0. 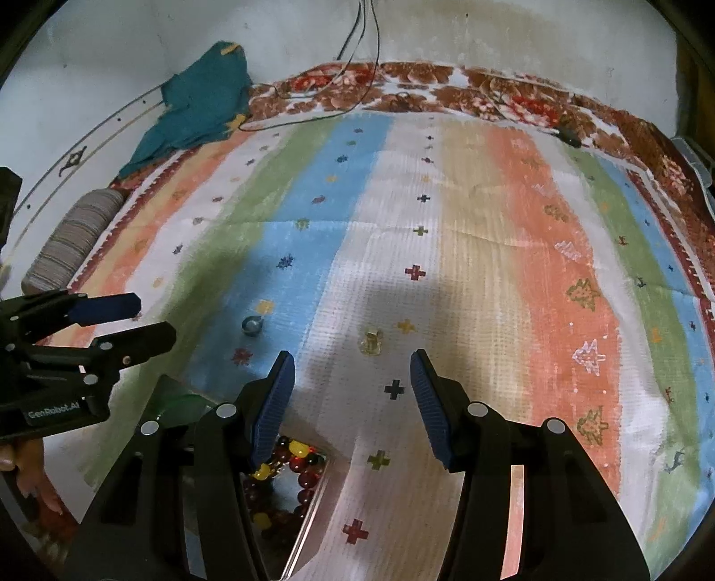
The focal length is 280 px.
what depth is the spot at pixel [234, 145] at about 53.8 cm
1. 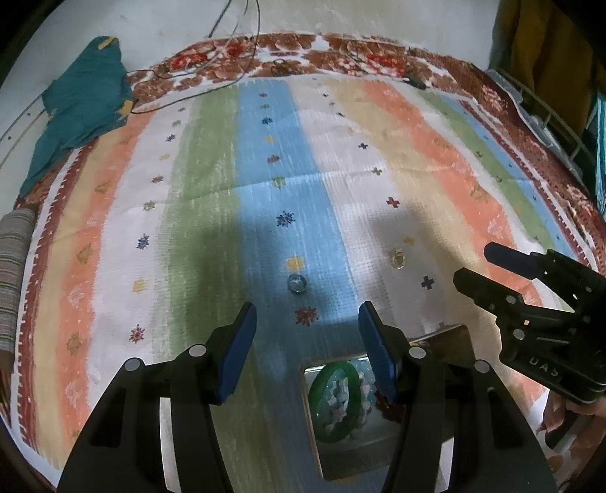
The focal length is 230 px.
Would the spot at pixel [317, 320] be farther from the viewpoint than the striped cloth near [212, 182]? no
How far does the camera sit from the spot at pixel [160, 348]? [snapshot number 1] about 18.3 cm
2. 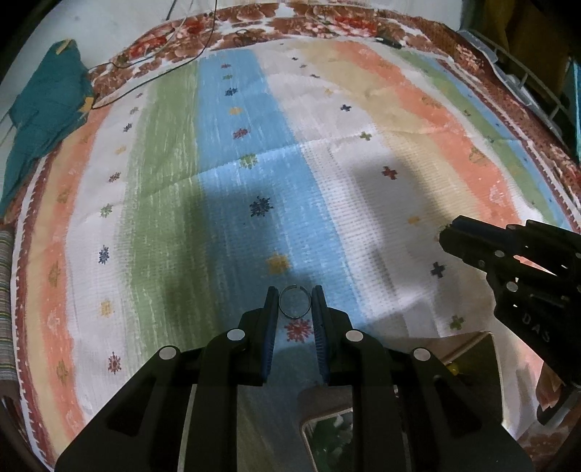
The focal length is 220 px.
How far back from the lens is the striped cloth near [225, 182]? about 21.7 cm
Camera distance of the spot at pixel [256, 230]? about 19.7 cm
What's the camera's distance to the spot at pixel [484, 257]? about 9.2 cm
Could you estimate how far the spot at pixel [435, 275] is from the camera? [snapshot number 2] about 17.9 cm
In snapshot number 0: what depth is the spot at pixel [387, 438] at about 17.9 cm
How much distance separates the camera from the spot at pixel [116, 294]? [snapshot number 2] about 16.4 cm
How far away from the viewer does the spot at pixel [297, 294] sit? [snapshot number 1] about 23.0 cm
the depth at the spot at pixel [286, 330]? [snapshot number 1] about 21.1 cm
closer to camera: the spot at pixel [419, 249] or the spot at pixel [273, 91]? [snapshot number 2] the spot at pixel [419, 249]
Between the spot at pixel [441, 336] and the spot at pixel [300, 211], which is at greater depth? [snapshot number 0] the spot at pixel [300, 211]
